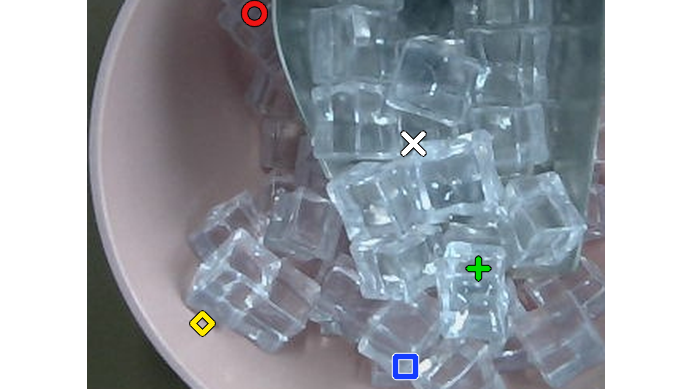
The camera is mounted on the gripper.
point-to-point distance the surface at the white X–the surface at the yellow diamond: 9 centimetres.
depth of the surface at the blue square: 25 centimetres.
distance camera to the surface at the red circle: 26 centimetres.
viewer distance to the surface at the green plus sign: 23 centimetres.
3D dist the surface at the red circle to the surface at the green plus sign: 12 centimetres.
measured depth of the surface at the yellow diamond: 25 centimetres.
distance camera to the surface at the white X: 23 centimetres.
